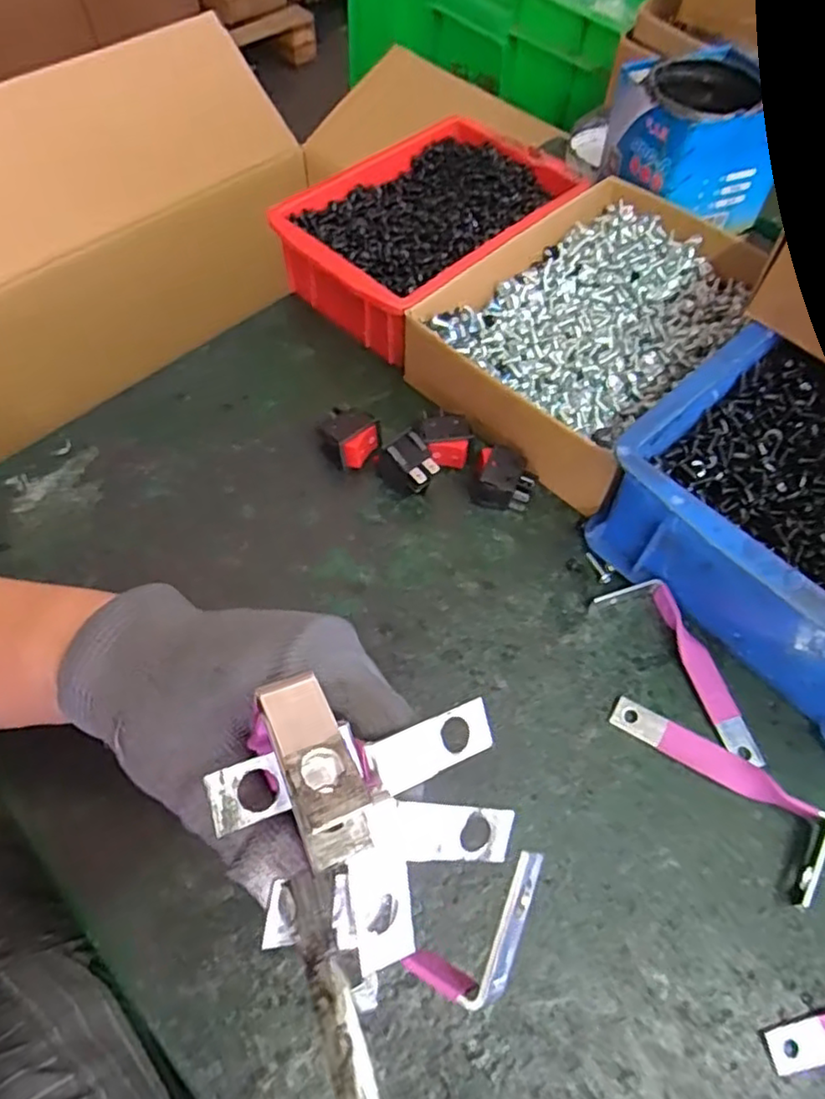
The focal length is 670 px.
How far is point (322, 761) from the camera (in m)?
0.154
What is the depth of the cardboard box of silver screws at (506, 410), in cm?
43.7
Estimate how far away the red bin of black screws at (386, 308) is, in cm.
47.8
